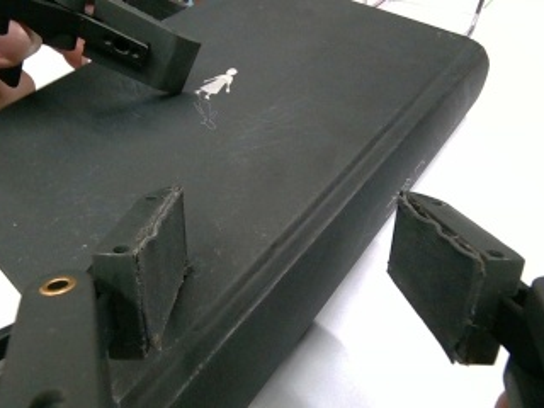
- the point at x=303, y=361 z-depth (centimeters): 12.9
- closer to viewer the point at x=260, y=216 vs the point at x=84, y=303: point at x=84, y=303
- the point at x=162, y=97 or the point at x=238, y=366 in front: point at x=238, y=366
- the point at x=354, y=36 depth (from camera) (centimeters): 19.5
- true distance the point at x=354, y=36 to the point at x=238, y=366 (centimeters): 16.9
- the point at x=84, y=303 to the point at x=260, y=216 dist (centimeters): 5.8
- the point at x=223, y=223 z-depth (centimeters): 10.9
